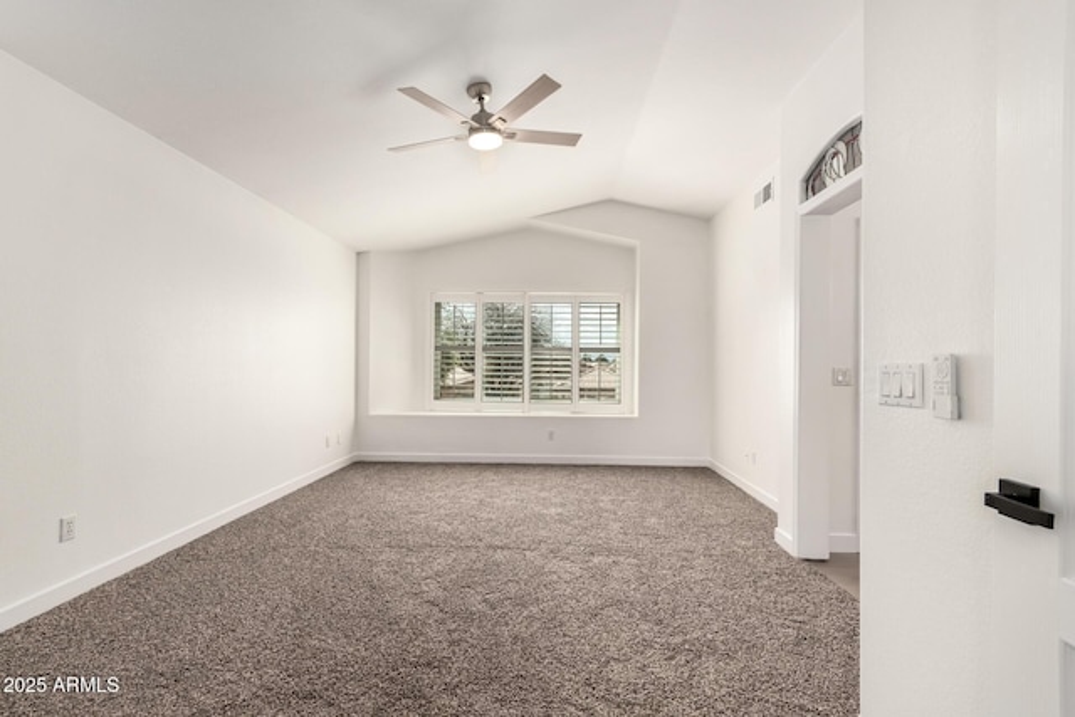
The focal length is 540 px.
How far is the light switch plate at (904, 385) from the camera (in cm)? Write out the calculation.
Opposite edges: (878, 385), (924, 385)
Physical span ~ 10.5 cm
Span in pixels = 924 - 878 = 46 px
Depth = focal length * physical span / span in pixels = 540 * 10.5 / 46 = 123.3 cm
